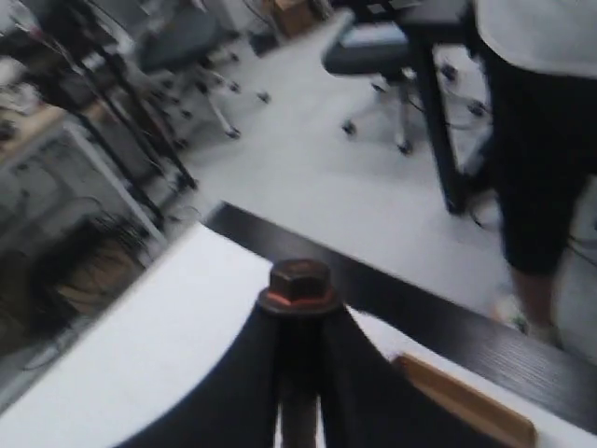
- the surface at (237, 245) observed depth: 33.7in
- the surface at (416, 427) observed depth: 2.5in
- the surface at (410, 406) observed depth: 2.7in
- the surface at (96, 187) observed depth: 111.9in
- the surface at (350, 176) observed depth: 81.8in
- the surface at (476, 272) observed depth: 58.4in
